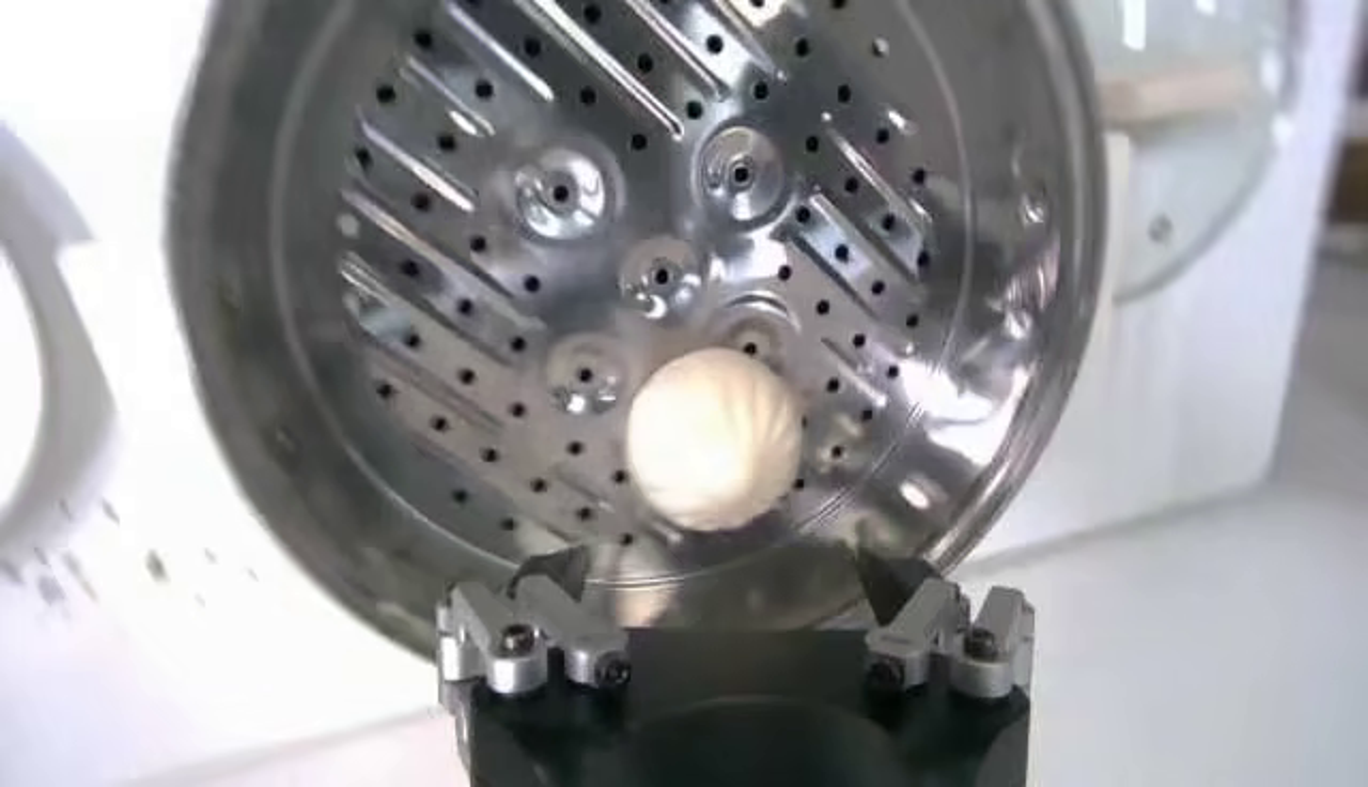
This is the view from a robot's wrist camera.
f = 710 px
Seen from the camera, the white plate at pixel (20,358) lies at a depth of fourteen inches.
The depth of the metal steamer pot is eleven inches.
